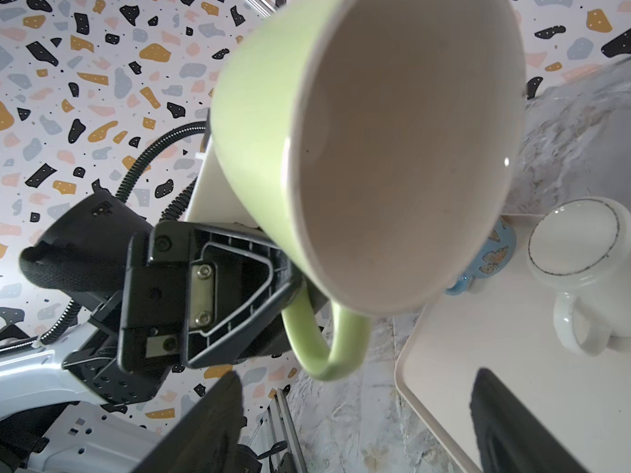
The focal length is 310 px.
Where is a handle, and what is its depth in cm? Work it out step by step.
Position in the image: (567, 306)
Opposite edges: (555, 305), (601, 351)
Size in pixels = √((601 - 555)² + (351 - 305)²) = 65 px
True size ≈ 5.2 cm
Depth = focal length · true size / size in pixels = 310 · 5.2 / 65 = 24.8 cm
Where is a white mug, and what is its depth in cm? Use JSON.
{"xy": [597, 256], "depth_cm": 22.6}
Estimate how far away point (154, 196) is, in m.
0.711
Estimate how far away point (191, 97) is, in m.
0.745
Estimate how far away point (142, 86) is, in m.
0.712
